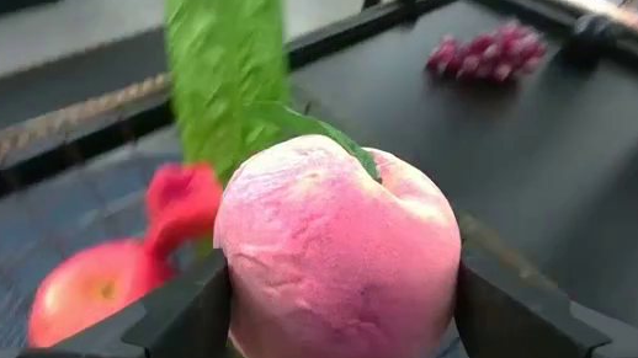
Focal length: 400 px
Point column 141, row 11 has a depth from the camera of 219.0 centimetres.
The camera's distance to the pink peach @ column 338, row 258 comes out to 8.5 centimetres.
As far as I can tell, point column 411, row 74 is 47.4 centimetres from the camera.
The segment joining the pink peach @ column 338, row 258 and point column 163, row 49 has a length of 211.5 centimetres.
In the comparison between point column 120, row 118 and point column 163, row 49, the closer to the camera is point column 120, row 118.
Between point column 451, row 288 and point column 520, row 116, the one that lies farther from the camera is point column 520, row 116.
